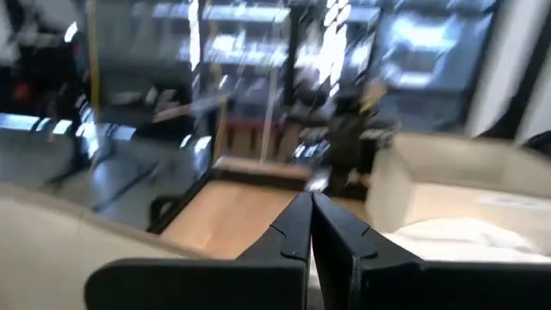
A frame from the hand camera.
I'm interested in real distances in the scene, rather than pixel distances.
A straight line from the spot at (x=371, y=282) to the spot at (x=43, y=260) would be 36 centimetres long.
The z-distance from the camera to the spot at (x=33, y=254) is 29 centimetres.
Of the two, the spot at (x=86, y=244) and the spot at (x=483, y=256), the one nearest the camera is the spot at (x=86, y=244).
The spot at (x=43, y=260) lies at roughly 28 centimetres from the camera.
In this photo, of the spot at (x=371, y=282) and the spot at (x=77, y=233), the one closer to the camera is the spot at (x=371, y=282).
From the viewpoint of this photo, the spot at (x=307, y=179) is 79 centimetres away.
